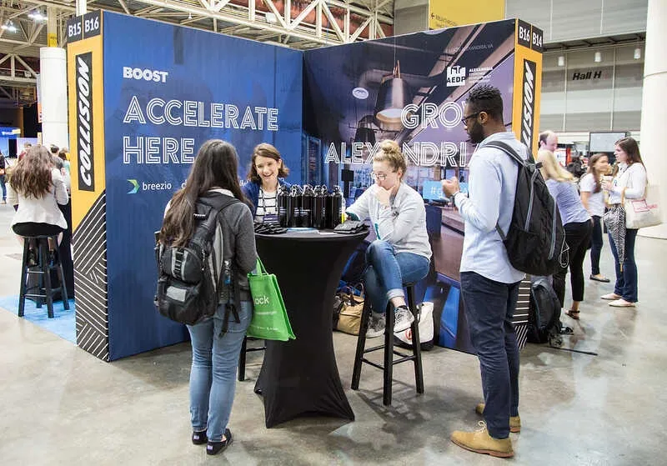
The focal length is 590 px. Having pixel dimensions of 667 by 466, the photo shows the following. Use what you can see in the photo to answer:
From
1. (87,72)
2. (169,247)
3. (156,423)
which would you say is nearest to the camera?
(169,247)

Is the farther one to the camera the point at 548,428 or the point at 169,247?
the point at 548,428

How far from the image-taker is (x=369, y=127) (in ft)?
14.8

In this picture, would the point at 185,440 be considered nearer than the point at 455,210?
Yes

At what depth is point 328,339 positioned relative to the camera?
289 centimetres

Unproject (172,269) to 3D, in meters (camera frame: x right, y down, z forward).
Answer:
(-0.63, 0.14, 2.29)

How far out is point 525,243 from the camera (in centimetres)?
235

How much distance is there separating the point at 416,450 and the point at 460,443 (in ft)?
0.68

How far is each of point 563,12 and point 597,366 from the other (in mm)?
11093

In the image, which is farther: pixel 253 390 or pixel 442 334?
pixel 442 334

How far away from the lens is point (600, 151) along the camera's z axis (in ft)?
41.7

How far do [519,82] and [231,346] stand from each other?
2471mm

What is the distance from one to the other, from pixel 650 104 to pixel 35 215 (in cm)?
903

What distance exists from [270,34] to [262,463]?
475 inches

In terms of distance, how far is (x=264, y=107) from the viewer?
453cm

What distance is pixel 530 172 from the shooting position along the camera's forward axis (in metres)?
2.39

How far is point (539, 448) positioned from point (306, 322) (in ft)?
3.94

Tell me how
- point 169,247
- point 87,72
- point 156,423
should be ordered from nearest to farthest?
1. point 169,247
2. point 156,423
3. point 87,72

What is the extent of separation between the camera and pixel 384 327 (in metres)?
3.32

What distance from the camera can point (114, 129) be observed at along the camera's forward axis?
140 inches

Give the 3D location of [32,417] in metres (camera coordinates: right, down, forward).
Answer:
(-1.49, 0.91, 2.92)

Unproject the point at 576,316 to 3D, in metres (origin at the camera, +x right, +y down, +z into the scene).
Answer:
(2.01, 0.69, 4.88)

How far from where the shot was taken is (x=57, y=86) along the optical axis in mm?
10930
